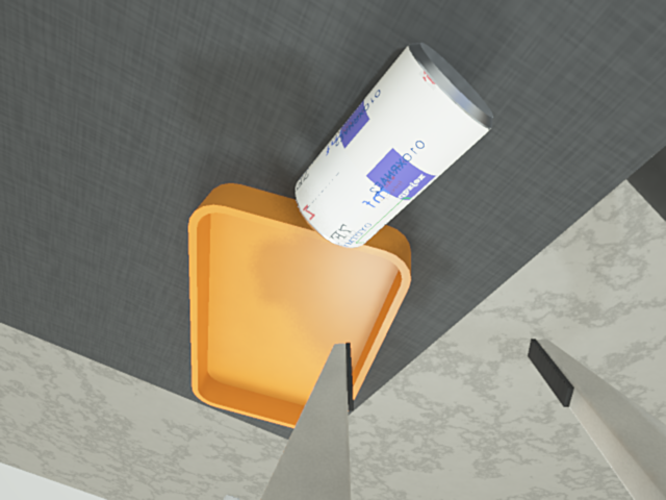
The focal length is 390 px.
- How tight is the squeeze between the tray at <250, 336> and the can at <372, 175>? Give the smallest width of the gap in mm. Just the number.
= 5
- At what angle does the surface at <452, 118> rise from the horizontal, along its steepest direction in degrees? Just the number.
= 7
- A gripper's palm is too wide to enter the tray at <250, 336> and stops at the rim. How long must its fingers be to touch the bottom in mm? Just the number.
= 29
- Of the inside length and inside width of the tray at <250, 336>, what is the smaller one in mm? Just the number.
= 172
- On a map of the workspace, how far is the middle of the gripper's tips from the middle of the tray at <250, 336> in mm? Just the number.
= 217
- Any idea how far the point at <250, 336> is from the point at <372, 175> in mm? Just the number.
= 277
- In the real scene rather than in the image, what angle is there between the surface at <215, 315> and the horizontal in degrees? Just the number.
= 0
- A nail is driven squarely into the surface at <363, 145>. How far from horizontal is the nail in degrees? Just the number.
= 52
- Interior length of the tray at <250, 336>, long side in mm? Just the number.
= 292
